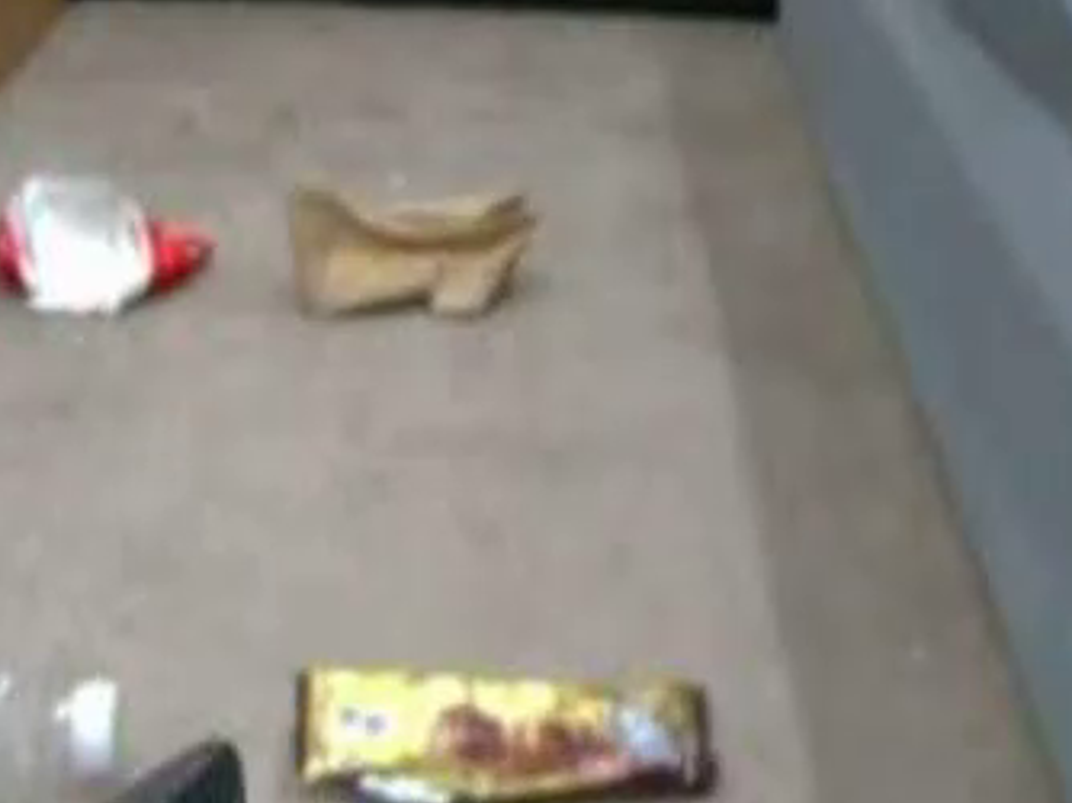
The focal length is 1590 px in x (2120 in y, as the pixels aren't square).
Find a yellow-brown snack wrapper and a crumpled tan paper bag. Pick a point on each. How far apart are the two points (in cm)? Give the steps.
Yellow-brown snack wrapper: at (505, 740), depth: about 77.5 cm
Crumpled tan paper bag: at (409, 252), depth: about 119.5 cm
Offset across the image: about 27.8 cm
Depth offset = 119.5 - 77.5 = 42.0 cm
Distance = sqrt(offset across the image^2 + depth offset^2) = sqrt(27.8^2 + 42.0^2) = 50.4 cm
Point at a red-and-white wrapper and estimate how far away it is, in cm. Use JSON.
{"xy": [81, 242], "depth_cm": 116.5}
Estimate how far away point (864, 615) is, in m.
0.91
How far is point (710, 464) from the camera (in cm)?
104.0
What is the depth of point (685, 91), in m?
1.68
